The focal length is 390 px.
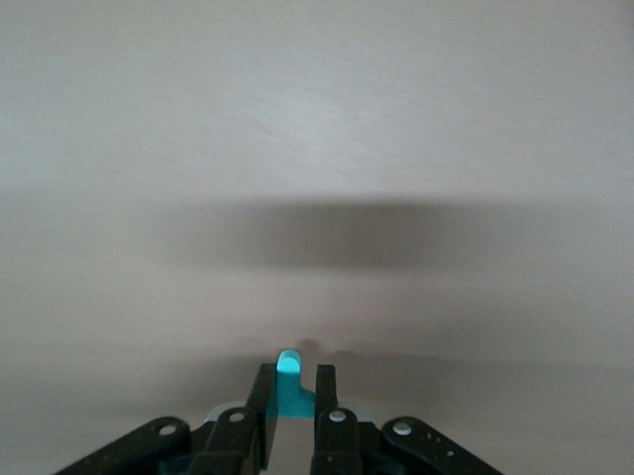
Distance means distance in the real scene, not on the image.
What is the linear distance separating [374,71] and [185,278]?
0.396 feet

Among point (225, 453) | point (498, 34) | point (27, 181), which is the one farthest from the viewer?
point (27, 181)

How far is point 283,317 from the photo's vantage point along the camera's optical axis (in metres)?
0.174

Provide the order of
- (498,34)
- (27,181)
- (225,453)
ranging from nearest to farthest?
(225,453) → (498,34) → (27,181)

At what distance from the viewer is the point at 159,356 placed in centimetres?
18.1

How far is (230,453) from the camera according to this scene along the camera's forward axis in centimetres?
9.3

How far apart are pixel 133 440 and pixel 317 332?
0.087 metres

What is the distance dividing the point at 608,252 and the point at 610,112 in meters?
0.057

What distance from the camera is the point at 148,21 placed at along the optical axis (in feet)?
0.513

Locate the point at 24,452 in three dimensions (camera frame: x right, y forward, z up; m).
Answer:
(-0.151, 0.195, -0.108)

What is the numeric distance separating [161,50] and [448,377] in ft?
0.617

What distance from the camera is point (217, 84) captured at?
0.521ft

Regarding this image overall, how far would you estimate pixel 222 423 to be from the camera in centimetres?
11.5

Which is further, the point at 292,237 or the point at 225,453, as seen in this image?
the point at 292,237

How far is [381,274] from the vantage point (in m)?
0.168

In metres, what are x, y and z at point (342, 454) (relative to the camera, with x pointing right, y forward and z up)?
(0.005, 0.092, -0.051)

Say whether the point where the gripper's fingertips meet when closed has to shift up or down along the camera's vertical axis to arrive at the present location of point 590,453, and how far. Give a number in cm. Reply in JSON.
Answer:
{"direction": "down", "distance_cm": 3.5}

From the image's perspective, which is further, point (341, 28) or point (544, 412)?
point (544, 412)

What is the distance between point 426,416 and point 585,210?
114 mm

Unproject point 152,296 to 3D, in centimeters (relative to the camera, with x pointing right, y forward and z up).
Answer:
(-7.7, 17.6, -2.5)

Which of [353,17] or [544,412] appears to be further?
[544,412]

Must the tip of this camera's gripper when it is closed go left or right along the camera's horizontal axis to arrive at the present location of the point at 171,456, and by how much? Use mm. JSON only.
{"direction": "left", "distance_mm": 30}

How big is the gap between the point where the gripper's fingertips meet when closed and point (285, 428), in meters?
0.034

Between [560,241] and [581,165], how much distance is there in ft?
0.105

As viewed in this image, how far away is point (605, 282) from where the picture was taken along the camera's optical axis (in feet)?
0.530

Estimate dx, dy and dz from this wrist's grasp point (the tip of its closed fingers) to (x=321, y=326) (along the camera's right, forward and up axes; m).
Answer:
(0.011, 0.009, 0.024)

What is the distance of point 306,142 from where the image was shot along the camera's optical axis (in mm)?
160
